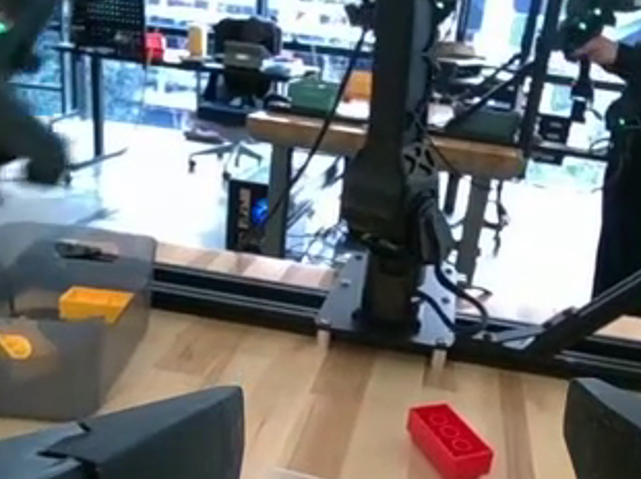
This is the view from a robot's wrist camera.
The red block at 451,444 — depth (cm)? 47.7 centimetres
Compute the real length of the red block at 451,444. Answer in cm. 6.8 centimetres
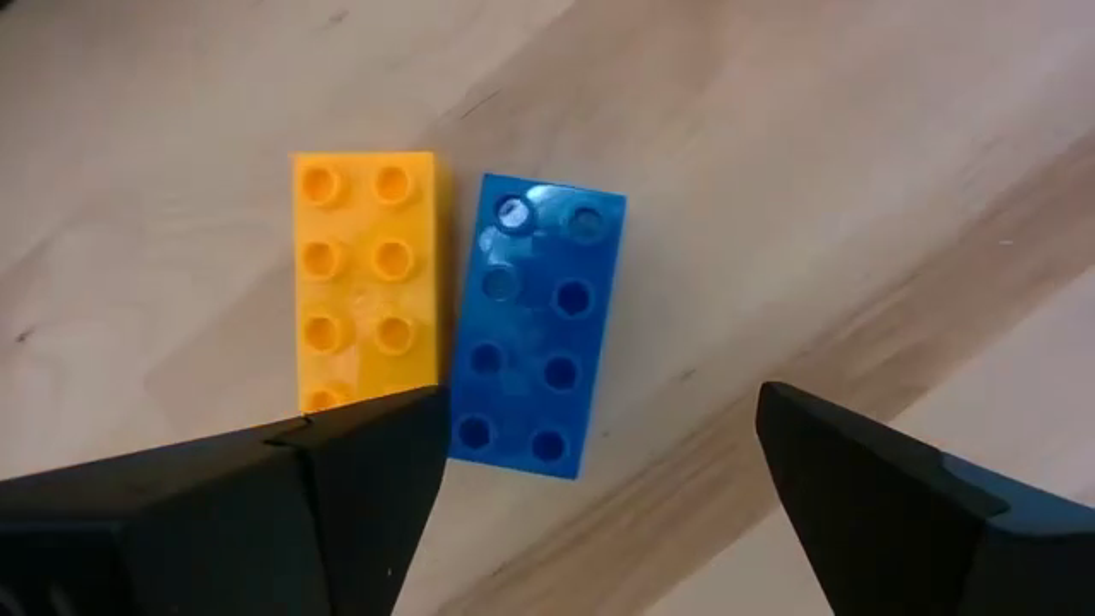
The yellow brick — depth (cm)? 13.1 centimetres
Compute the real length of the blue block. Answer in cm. 6.6 centimetres
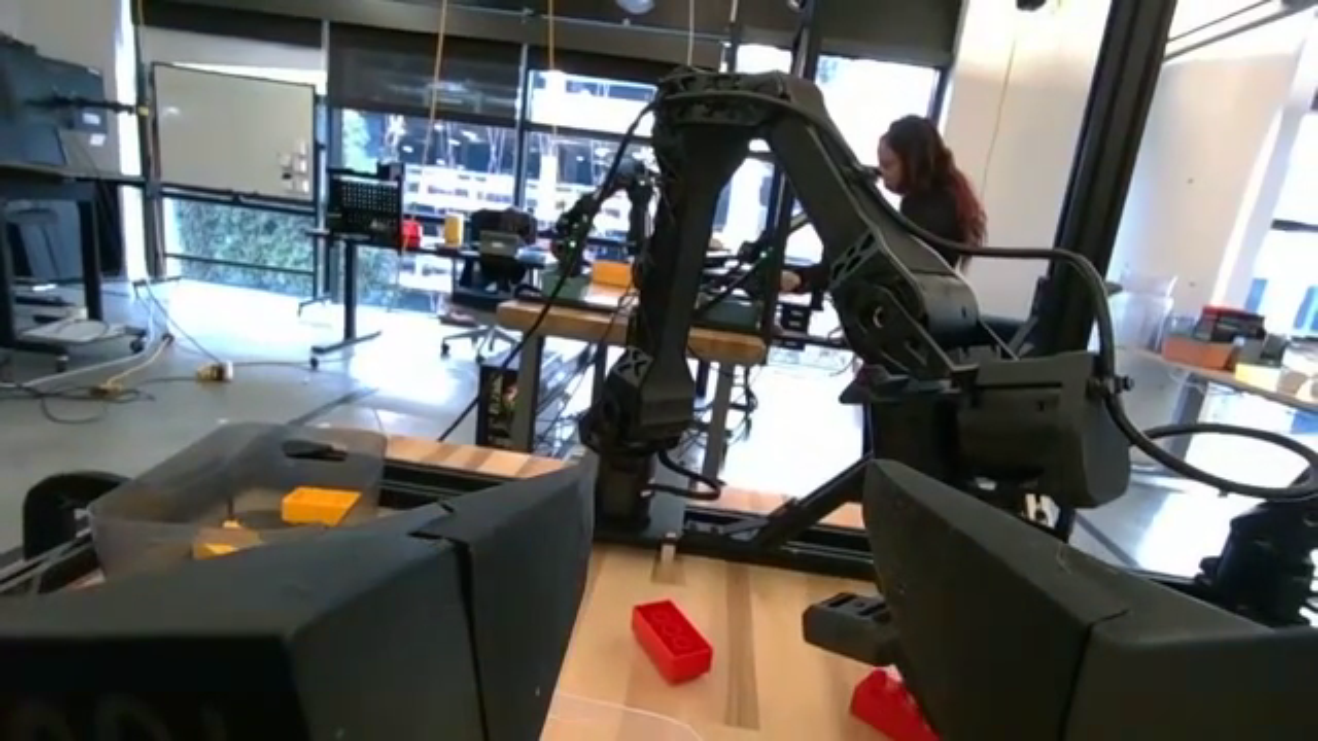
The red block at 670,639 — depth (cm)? 47.4 centimetres
